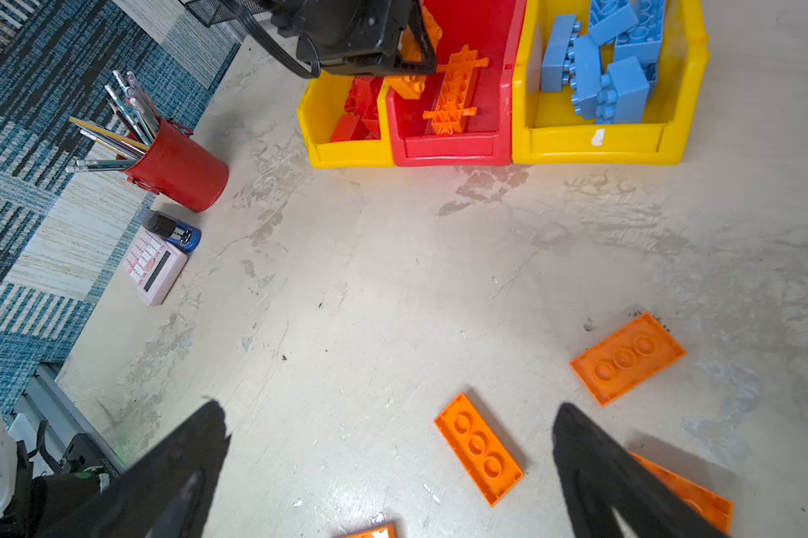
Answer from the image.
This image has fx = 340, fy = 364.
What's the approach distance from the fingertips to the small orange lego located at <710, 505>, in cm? 4.7
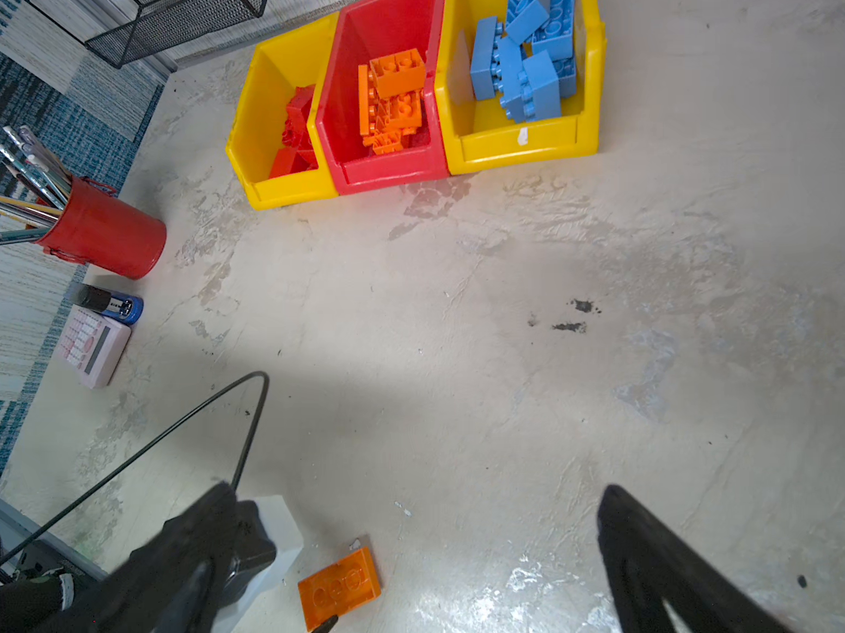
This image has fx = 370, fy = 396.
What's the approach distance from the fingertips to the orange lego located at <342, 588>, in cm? 9.9
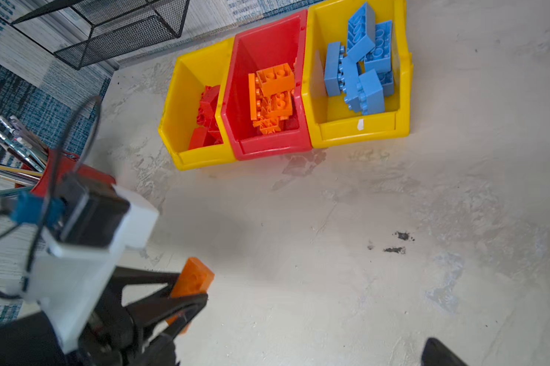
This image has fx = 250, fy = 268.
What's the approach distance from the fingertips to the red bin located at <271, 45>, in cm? 40.4
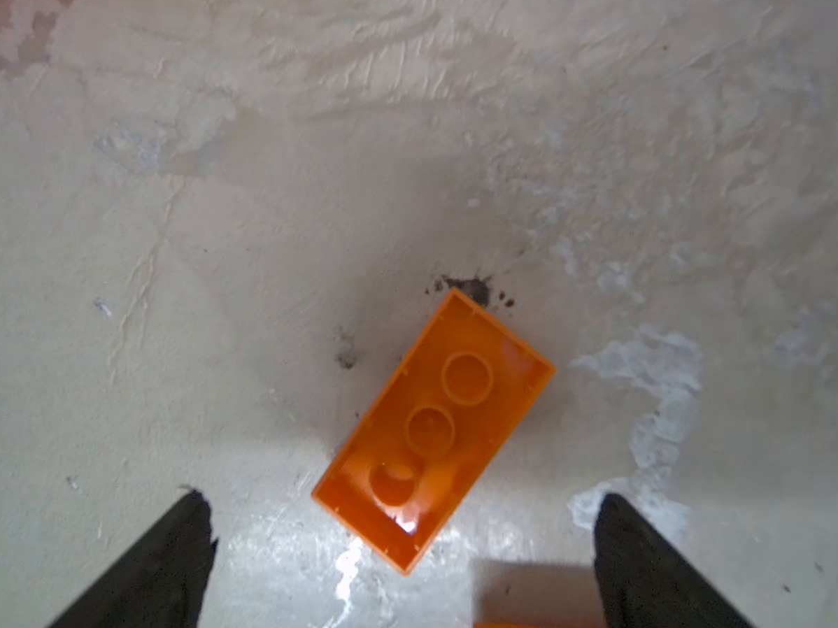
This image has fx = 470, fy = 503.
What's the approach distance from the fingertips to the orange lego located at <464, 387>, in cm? 3.6
